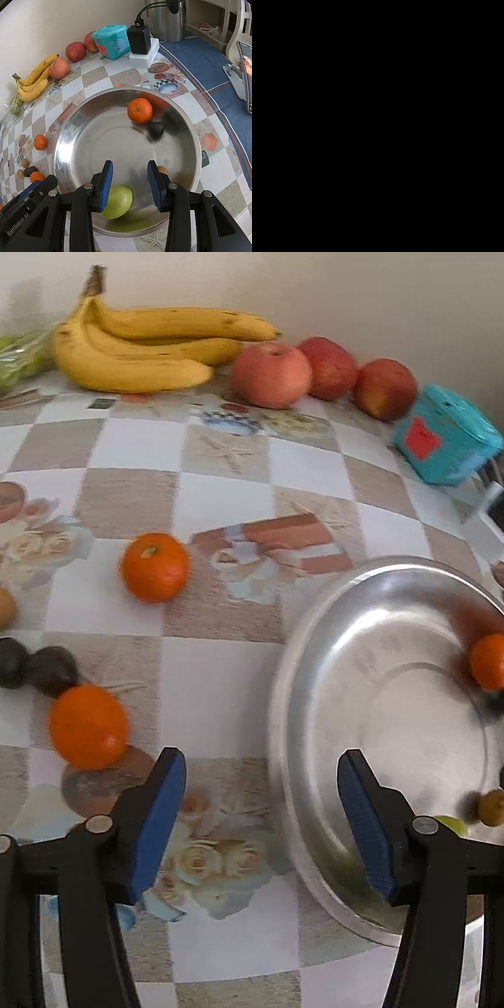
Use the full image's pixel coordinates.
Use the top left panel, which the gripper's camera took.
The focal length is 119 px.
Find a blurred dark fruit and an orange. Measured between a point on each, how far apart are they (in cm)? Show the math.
Blurred dark fruit: pixel (155, 128), depth ≈ 17.8 cm
Orange: pixel (139, 113), depth ≈ 17.2 cm
Gap across the image ≈ 3.4 cm
Depth gap = 17.8 - 17.2 = 0.6 cm
Distance = sqrt(gap across the image^2 + depth gap^2) = sqrt(3.4^2 + 0.6^2) = 3.5 cm
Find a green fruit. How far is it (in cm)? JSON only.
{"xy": [119, 201], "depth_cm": 12.9}
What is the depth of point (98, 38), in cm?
21.5
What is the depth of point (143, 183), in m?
0.166
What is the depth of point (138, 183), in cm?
16.8
